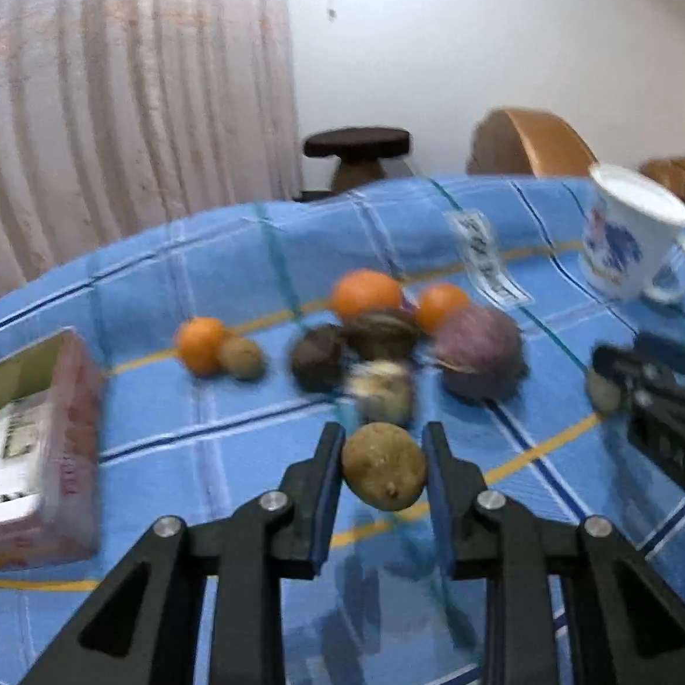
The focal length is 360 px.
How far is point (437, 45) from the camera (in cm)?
162.8
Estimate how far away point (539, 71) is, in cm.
164.0
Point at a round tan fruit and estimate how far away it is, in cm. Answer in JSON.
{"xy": [385, 466], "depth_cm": 9.9}
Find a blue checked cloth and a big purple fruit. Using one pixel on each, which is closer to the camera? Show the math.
Blue checked cloth: pixel (159, 411), depth ≈ 18.8 cm
Big purple fruit: pixel (481, 353), depth ≈ 16.5 cm
Depths: 16.5 < 18.8
Closer: big purple fruit
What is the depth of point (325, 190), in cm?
234.7
